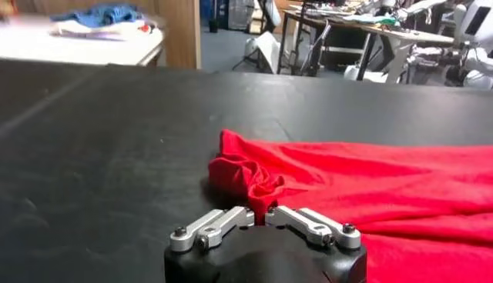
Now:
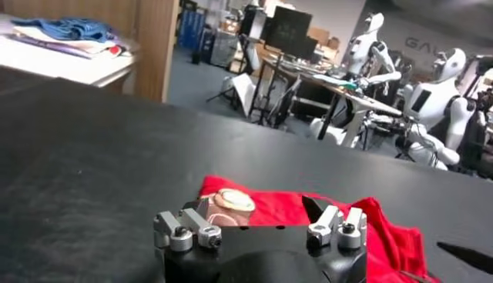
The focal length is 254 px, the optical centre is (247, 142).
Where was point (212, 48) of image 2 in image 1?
[228, 12]
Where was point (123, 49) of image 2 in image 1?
[152, 26]
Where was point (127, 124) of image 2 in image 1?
[184, 94]
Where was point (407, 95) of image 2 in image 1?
[458, 18]
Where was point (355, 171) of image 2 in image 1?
[419, 106]
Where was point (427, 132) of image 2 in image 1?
[488, 56]
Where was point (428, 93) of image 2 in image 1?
[487, 10]
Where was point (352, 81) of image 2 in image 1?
[388, 15]
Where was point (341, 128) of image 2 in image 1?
[380, 71]
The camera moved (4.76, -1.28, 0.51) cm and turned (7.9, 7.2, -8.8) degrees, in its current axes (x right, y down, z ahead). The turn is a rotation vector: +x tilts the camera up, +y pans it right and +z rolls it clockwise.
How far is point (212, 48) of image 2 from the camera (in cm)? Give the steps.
Match in image 1: (228, 12)
Lens distortion: small
With the camera's turn undone = (228, 12) rotated by (-7.9, -7.2, 8.8) degrees = (214, 49)
Parallax in x = 214 − 212 = 2 px, too small to triangulate
Estimated depth ≈ 608.2 cm
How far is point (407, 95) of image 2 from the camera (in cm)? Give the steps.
Match in image 1: (458, 18)
Lens distortion: small
With the camera's turn undone = (458, 18) rotated by (-7.9, -7.2, 8.8) degrees = (413, 94)
Parallax in x = 413 − 407 = 6 px, too small to triangulate
Estimated depth ≈ 196.1 cm
